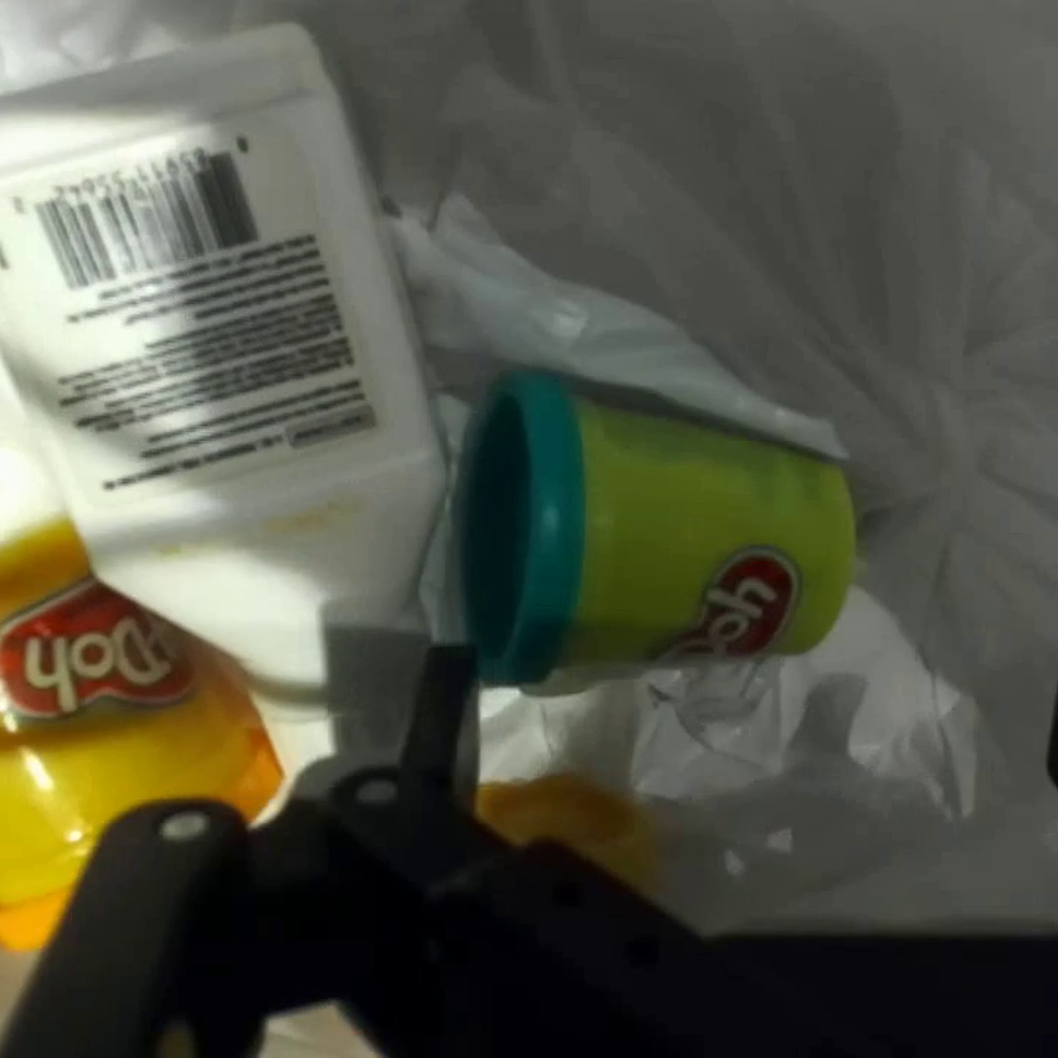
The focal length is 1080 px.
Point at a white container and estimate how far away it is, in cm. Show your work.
Pixel: (155, 196)
Endpoints: (109, 71), (327, 675)
Apparent span = √((327 - 109)² + (675 - 71)²) = 642 px
Real span ≈ 9.0 cm
Distance from the camera = focal length × real span / apparent span = 1080 × 9.0 / 642 = 15.1 cm
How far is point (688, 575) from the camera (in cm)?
16.5
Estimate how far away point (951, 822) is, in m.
0.220
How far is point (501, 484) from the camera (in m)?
0.165
